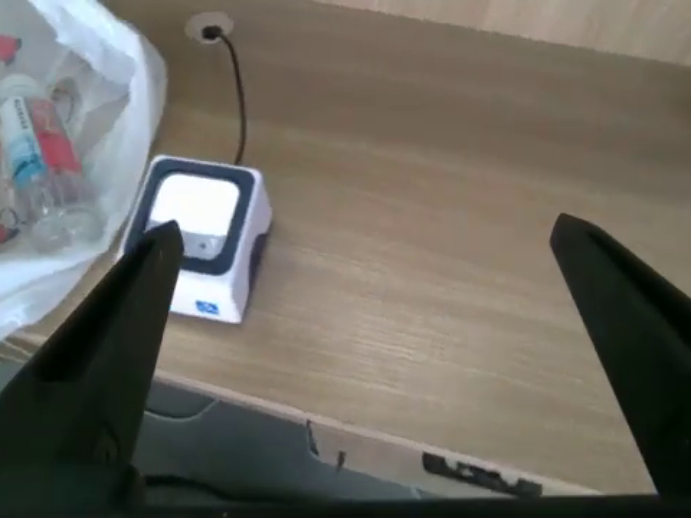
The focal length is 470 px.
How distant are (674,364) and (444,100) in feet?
1.513

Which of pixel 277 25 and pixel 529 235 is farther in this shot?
pixel 277 25

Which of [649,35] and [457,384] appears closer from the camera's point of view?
[457,384]

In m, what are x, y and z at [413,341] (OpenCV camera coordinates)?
(0.053, 0.064, 0.366)

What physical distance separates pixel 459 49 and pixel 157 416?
910 mm

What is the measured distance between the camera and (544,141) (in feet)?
1.559

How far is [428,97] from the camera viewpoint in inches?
19.75

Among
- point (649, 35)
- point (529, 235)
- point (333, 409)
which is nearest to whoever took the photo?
point (333, 409)

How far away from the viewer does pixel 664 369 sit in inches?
3.31

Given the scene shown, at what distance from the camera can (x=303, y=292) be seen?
1.247 ft

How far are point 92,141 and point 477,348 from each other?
1.311 feet

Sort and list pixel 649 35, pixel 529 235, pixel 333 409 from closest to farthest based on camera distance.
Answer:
1. pixel 333 409
2. pixel 529 235
3. pixel 649 35

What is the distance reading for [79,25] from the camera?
0.442m

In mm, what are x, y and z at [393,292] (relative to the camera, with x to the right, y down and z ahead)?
(39, 27, 384)

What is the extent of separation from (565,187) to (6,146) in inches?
19.63

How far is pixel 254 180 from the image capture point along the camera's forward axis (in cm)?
35.1

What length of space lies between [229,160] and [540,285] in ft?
0.988

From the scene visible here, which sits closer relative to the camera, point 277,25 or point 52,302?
point 52,302

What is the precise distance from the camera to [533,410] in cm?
34.7

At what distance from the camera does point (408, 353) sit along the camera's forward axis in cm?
36.2

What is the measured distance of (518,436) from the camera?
1.112 ft

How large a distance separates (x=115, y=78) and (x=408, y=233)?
34.3 centimetres

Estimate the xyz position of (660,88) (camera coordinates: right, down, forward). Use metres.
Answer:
(0.343, -0.186, 0.520)
